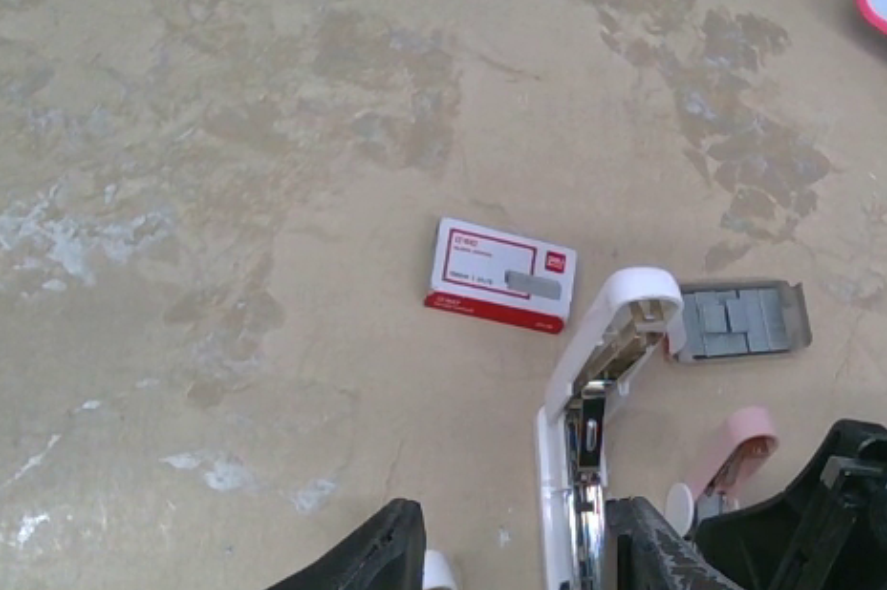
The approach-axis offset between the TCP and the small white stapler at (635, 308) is 14.3 centimeters.
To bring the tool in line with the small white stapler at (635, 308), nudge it right.
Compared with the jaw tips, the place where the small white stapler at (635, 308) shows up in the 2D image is higher.
